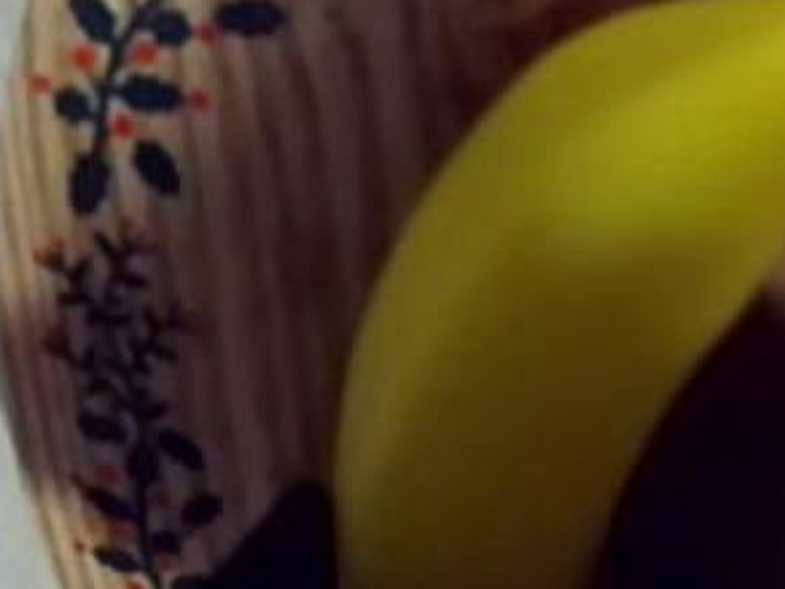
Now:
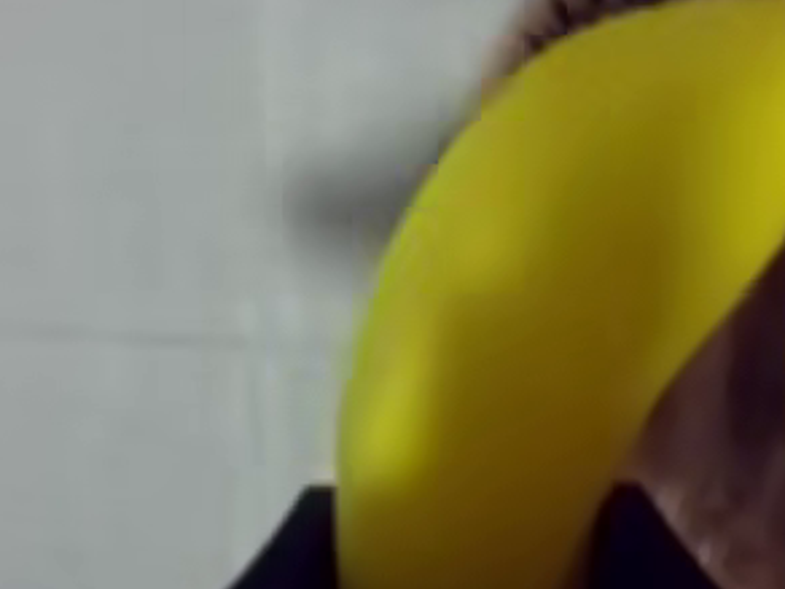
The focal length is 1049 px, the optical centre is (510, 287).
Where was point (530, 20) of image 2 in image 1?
[36, 55]
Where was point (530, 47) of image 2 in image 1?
[56, 112]
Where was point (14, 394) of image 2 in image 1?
out of view
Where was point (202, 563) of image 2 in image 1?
out of view
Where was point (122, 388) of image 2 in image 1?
out of view
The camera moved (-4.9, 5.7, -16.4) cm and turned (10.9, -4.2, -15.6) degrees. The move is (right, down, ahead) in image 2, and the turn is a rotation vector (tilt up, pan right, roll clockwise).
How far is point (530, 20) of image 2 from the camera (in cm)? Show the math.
Match in image 1: (36, 55)
Lens distortion: too large to triangulate
Depth ~ 29.0 cm
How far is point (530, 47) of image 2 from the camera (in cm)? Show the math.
Match in image 1: (56, 112)
Lens distortion: too large to triangulate
Depth ~ 29.2 cm
